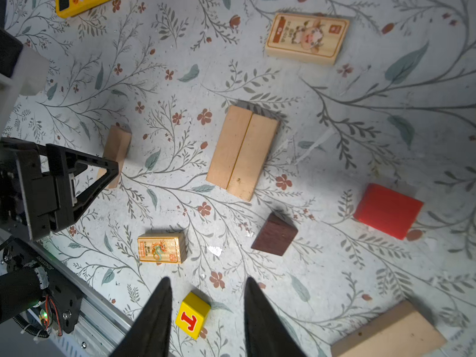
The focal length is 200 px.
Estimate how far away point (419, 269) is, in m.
0.155
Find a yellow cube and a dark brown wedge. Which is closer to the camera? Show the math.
Yellow cube: at (192, 316), depth ≈ 21.4 cm
Dark brown wedge: at (274, 235), depth ≈ 18.0 cm
Comparison: 18.0 < 21.4
Closer to the camera: dark brown wedge
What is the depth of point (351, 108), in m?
0.168
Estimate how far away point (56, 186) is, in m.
0.160
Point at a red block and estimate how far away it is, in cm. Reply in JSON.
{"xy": [388, 211], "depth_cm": 14.9}
